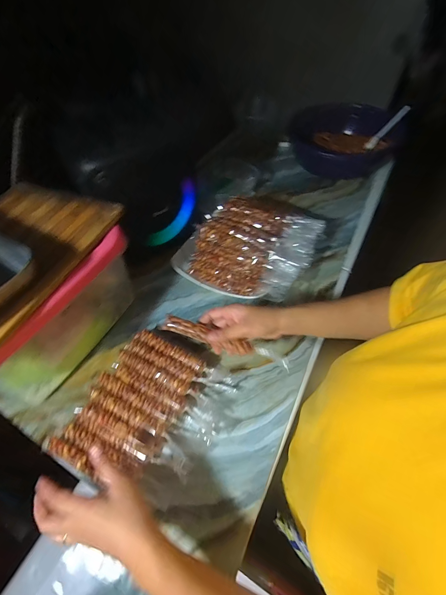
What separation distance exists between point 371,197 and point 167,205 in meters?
0.611

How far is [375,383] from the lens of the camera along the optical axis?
0.848ft

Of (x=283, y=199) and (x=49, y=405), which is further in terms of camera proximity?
(x=283, y=199)

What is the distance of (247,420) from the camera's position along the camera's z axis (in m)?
0.450

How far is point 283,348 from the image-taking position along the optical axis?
529 mm

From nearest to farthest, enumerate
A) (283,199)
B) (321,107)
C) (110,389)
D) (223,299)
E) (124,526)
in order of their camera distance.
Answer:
(124,526), (110,389), (223,299), (283,199), (321,107)

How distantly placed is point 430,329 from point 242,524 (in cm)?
35.8

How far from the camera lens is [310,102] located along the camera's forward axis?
990 millimetres

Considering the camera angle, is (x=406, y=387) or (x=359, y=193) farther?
(x=359, y=193)

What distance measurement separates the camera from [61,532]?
12.10 inches

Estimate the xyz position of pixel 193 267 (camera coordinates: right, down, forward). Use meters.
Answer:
(-0.069, -0.071, 0.629)

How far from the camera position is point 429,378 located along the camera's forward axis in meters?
0.214

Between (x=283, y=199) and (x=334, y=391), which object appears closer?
(x=334, y=391)

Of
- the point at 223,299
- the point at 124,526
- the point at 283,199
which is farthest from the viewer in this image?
the point at 283,199

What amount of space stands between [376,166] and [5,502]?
4.228ft

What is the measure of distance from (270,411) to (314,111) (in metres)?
1.069

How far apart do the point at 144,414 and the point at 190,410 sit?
0.240 feet

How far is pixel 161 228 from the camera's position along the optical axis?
0.653 metres

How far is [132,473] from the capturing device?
1.307 ft

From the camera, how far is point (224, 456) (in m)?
0.419

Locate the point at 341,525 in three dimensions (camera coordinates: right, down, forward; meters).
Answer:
(0.101, 0.195, 0.229)

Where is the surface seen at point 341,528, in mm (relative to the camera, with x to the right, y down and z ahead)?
(101, 196, 228)

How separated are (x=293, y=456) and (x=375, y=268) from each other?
1172mm
